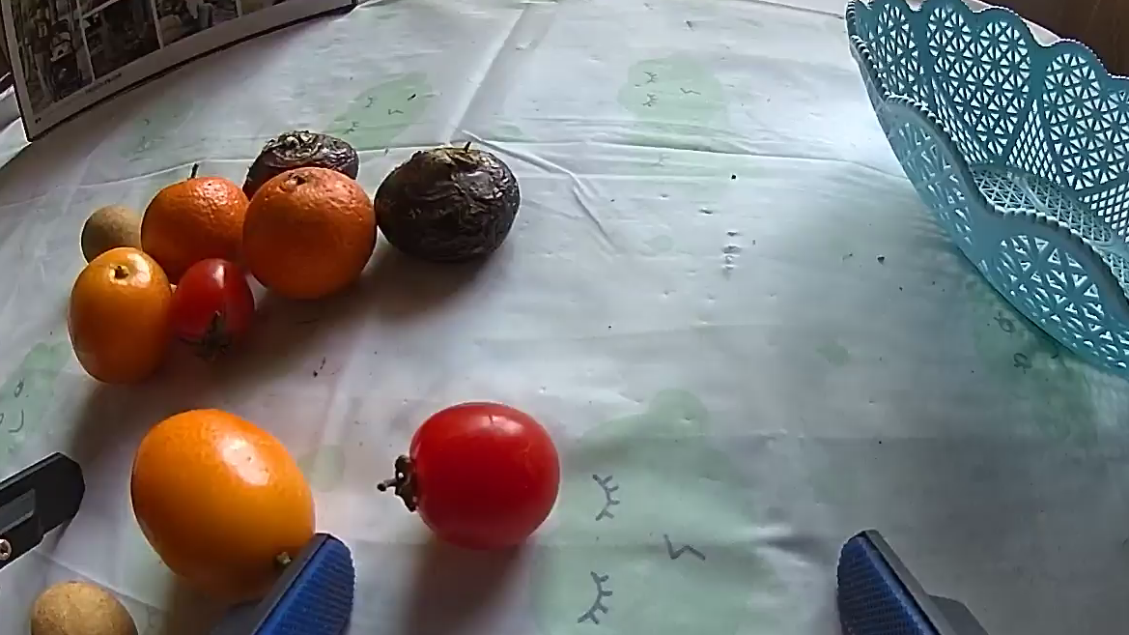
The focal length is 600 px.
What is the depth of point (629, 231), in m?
0.171
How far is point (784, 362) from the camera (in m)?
0.141
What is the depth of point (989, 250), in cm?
12.0
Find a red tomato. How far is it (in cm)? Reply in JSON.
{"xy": [481, 466], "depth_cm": 10.2}
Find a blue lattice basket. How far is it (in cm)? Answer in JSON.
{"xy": [1007, 112], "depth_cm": 20.0}
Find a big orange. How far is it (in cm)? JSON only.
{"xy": [218, 497], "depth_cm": 8.8}
